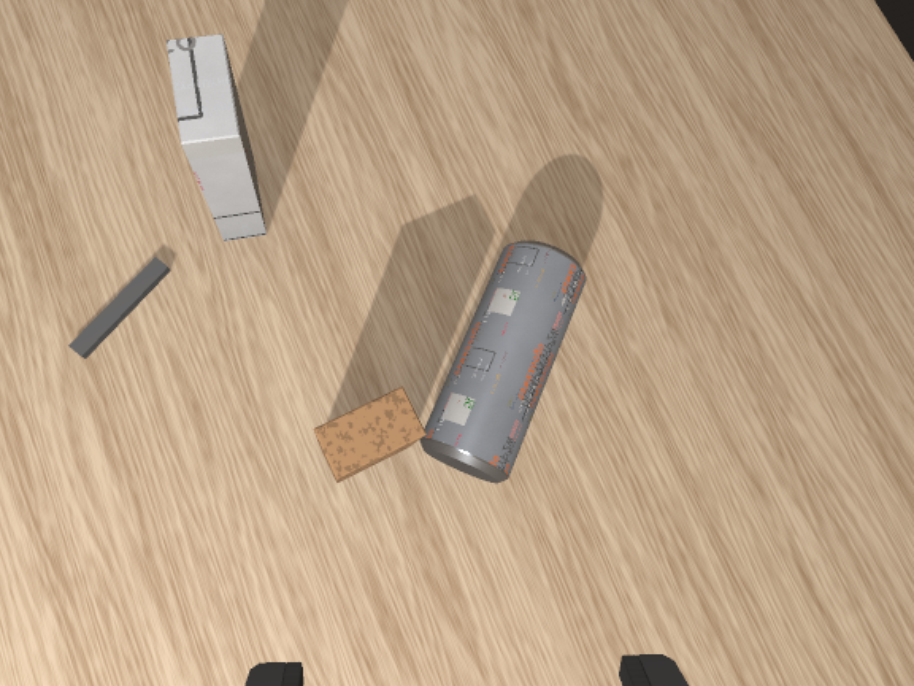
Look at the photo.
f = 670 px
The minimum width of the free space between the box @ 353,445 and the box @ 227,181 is 13 cm.
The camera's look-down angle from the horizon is 74°.
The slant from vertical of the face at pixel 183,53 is 90°.
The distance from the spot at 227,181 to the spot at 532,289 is 17 cm.
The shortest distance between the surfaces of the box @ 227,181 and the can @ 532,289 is 14 cm.
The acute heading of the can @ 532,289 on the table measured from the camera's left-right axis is 67°.
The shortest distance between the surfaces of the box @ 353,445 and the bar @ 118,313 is 14 cm.
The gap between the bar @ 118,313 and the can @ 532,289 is 18 cm.
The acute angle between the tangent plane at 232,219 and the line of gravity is 0°.
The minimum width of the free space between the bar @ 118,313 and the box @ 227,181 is 4 cm.
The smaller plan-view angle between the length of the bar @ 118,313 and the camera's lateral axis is 53°.
